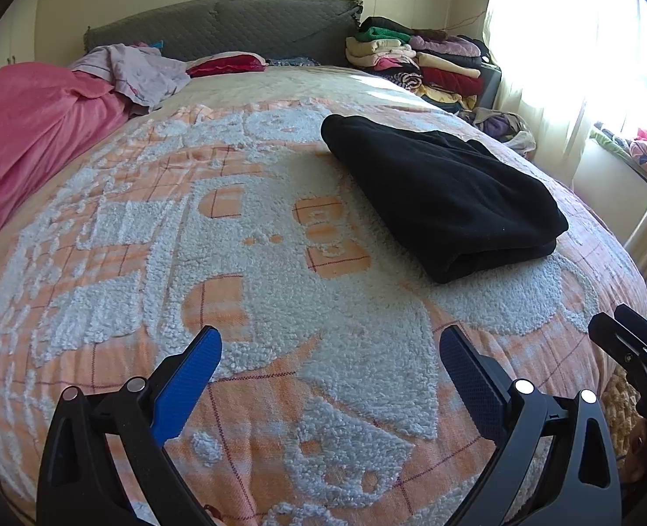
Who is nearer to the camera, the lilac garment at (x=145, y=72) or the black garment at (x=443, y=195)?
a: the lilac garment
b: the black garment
b
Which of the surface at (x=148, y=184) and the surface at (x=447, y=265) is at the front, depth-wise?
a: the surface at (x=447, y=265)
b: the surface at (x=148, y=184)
a
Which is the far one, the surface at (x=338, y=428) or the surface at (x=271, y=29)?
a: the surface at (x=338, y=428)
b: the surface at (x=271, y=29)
b
